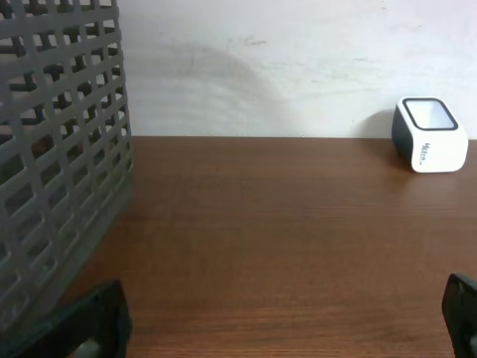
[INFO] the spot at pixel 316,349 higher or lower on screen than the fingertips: lower
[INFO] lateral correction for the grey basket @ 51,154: left
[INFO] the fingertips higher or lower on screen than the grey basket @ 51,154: lower
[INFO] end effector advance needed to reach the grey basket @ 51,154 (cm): 15.6
